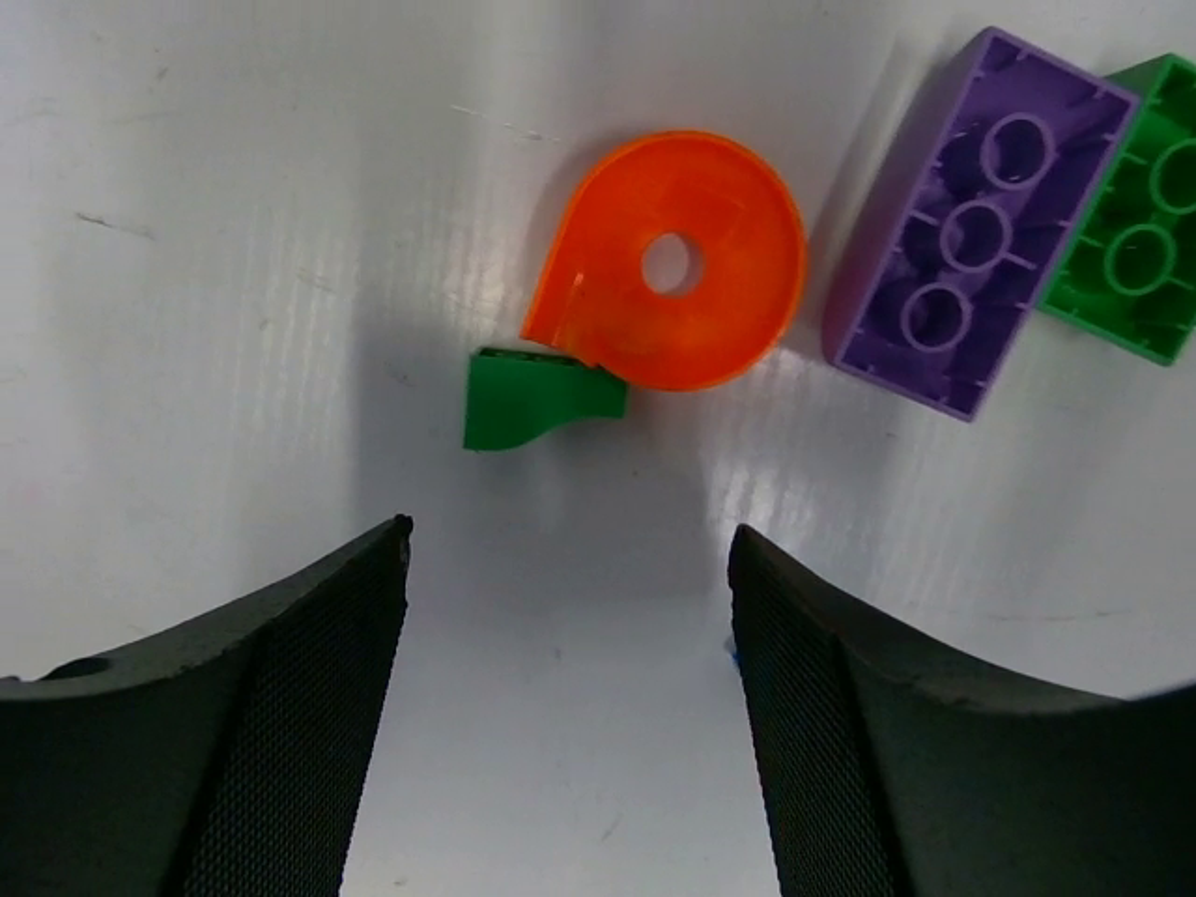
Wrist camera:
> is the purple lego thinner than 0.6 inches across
No.
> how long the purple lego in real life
I make the purple lego about 2.5 inches.
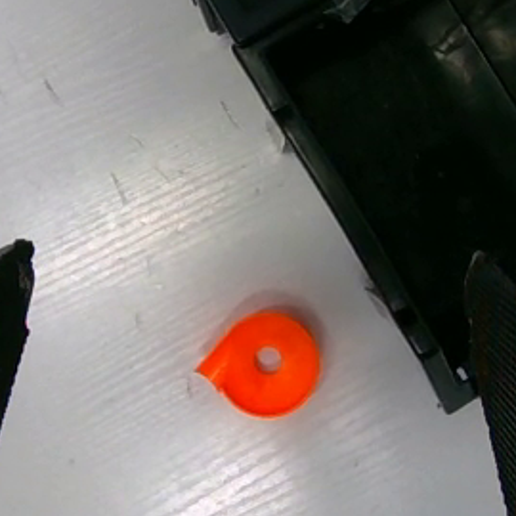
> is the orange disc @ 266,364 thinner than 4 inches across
Yes.
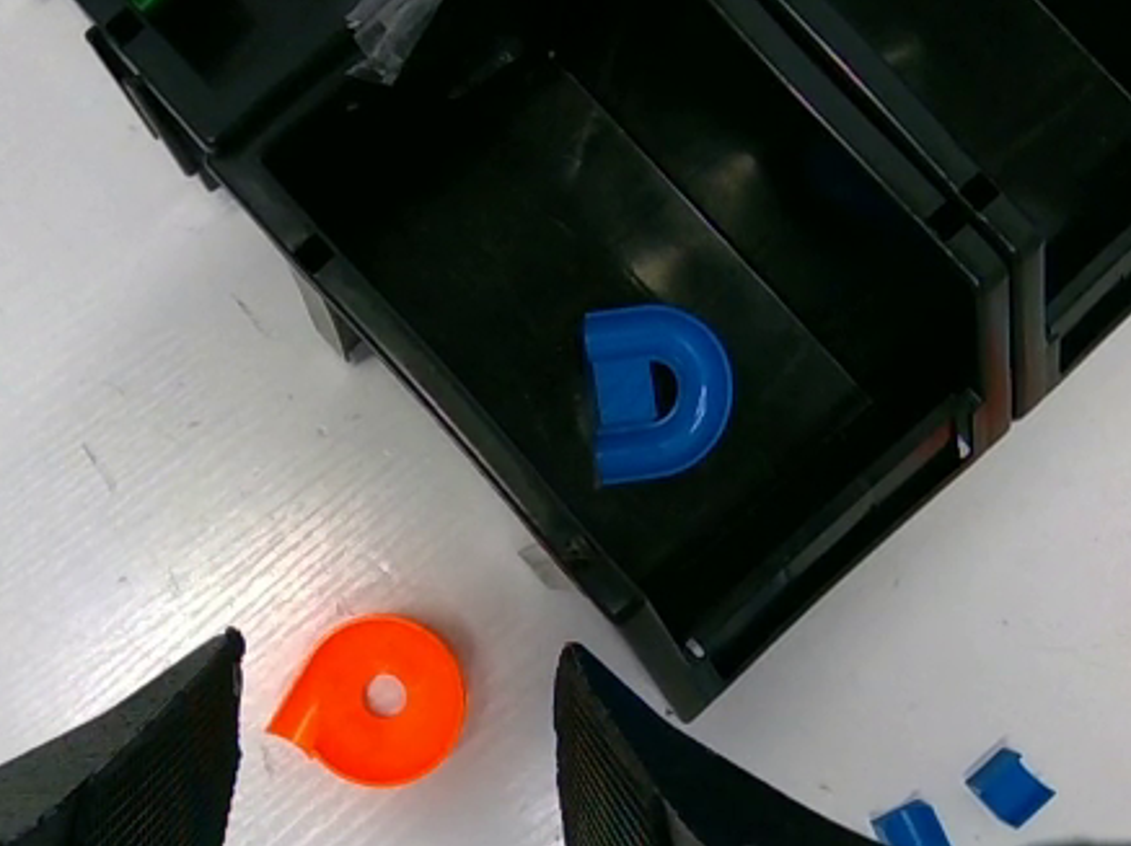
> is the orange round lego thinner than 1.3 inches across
No.
